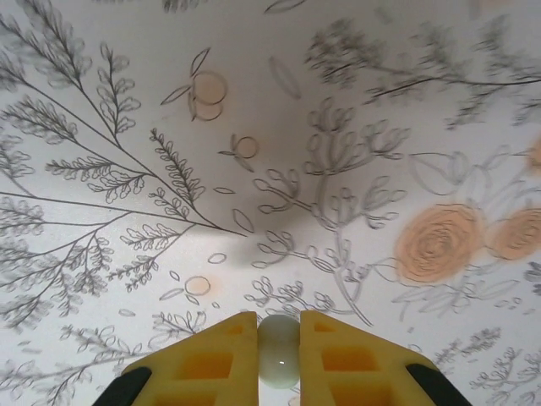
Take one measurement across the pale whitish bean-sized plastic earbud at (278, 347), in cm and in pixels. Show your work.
Physical size ≈ 1.8 cm
Edge pixels: (278, 315), (278, 388)
Size in the image = 388 − 315 = 73 px
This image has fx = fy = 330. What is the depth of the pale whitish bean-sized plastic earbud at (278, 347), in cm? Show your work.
Distance = focal length × physical size ÷ size in the image = 330 × 1.8 ÷ 73 = 8.1 cm
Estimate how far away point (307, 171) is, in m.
0.109
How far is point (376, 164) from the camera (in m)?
0.113
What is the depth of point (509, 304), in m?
0.161
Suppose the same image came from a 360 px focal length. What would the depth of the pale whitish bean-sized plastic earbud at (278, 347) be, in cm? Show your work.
Distance = focal length × physical size ÷ size in the image = 360 × 1.8 ÷ 73 = 8.9 cm
